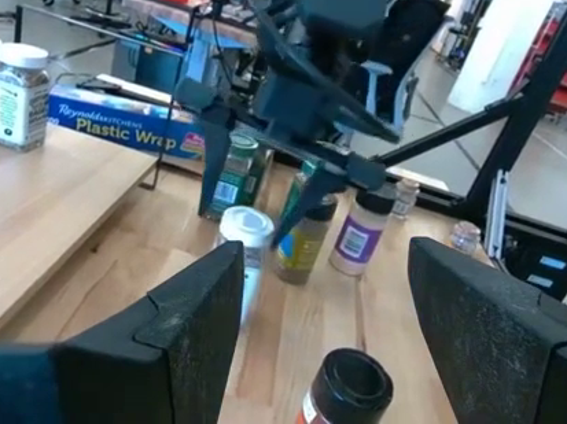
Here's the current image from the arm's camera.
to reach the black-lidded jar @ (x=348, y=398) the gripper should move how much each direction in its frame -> Right: 0.027 meters; down: 0.143 meters; forward: 0.094 meters
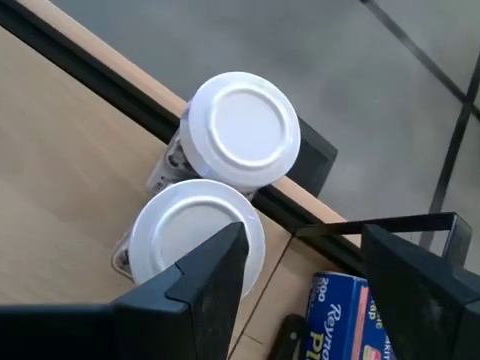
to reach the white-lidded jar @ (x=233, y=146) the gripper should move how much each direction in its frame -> Left: 0.025 meters; up: 0.027 meters; forward: 0.017 meters
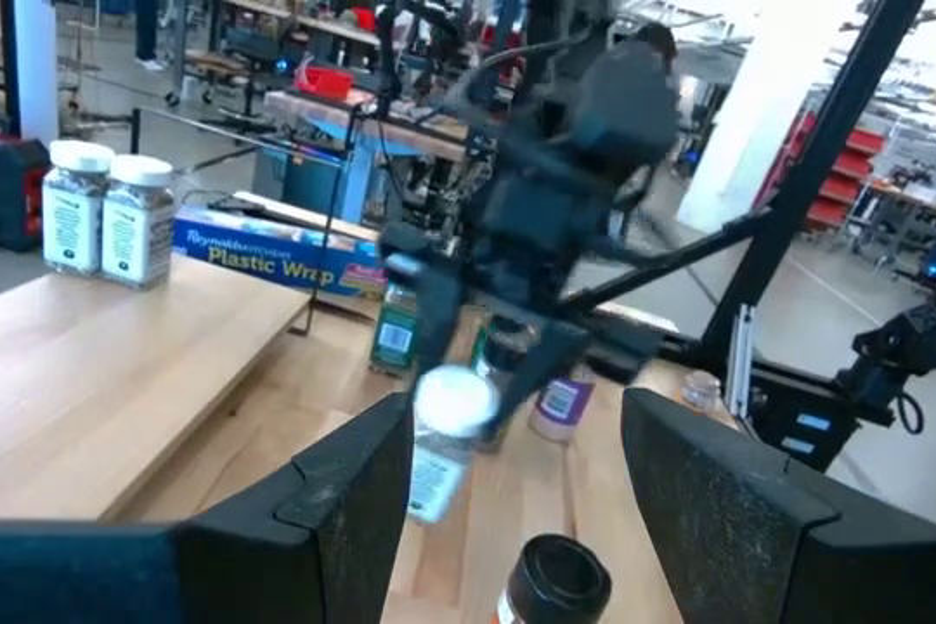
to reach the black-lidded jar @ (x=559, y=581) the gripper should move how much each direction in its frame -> Right: 0.034 meters; down: 0.144 meters; forward: 0.102 meters
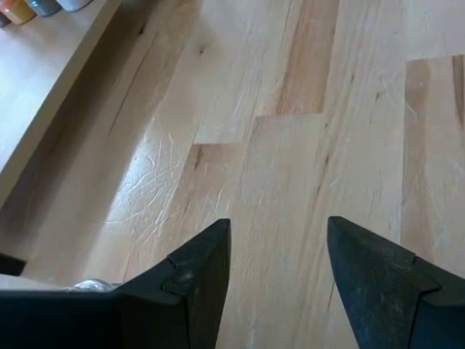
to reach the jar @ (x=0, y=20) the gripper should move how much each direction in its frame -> Left: 0.287 meters; up: 0.101 meters; forward: 0.289 meters
